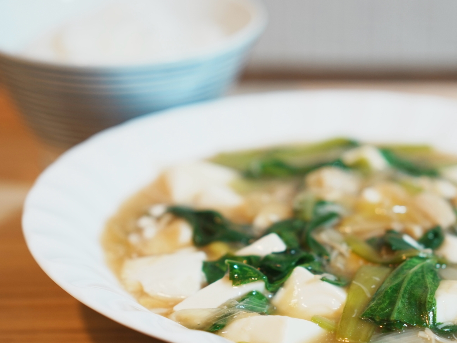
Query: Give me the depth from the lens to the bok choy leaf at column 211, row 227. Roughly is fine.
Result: Depth: 38 cm.
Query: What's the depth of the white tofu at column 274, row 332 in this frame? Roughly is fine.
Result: About 31 cm from the camera.
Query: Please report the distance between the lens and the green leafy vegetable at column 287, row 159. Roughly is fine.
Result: It's about 44 cm away.
